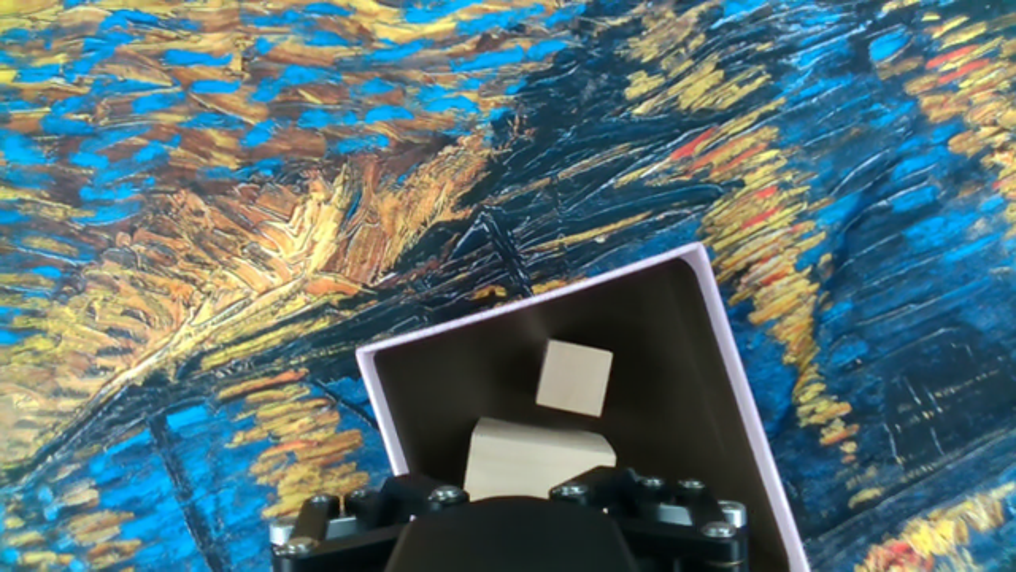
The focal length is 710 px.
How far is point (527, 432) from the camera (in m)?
0.325
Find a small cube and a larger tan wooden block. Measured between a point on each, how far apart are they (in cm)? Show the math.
Small cube: at (577, 364), depth ≈ 32.8 cm
Larger tan wooden block: at (527, 458), depth ≈ 30.0 cm
Gap in the image plane ≈ 4.3 cm
Depth gap = 32.8 - 30.0 = 2.8 cm
Distance = √(gap in the image plane² + depth gap²) = √(4.3² + 2.8²) = 5.1 cm
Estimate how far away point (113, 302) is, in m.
0.358
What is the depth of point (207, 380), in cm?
35.8
